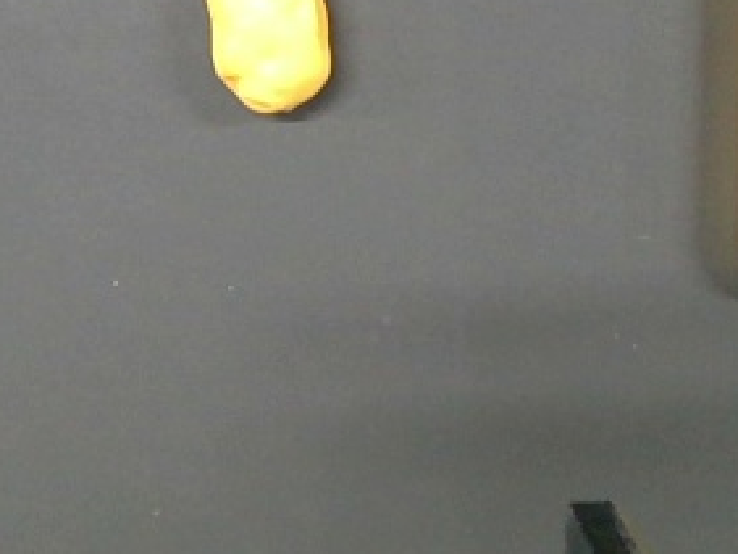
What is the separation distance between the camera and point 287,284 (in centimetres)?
59.5

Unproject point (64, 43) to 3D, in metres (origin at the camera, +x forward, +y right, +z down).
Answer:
(0.558, -0.172, -0.132)

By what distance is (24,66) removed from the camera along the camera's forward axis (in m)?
0.56

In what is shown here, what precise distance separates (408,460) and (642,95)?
0.833ft

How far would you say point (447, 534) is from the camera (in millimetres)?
635

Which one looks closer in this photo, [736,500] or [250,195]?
[250,195]

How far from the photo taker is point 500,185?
584 mm

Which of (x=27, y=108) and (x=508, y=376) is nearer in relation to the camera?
(x=27, y=108)

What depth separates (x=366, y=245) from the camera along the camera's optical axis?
1.939 feet

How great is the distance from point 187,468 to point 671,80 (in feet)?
1.19

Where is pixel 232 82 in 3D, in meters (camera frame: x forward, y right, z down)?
(0.530, -0.072, -0.103)

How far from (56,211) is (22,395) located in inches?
4.49

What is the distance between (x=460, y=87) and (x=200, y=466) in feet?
0.89

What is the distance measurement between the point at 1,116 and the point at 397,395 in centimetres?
28.1

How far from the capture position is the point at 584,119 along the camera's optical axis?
0.58 metres

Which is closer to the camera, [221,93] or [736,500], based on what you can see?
[221,93]

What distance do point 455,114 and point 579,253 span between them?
10.9cm

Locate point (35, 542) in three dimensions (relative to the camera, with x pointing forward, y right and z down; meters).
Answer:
(0.629, -0.204, 0.161)

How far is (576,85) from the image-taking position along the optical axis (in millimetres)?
571

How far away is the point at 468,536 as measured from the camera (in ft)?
2.09

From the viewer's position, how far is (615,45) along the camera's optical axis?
56.6 centimetres
